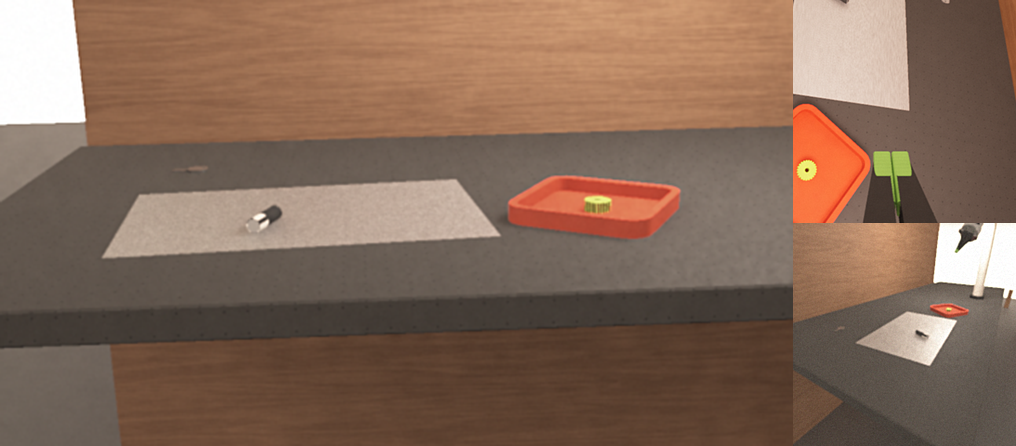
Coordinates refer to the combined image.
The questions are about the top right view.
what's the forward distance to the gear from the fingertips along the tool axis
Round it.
15 centimeters

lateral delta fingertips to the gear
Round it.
10 centimeters to the left

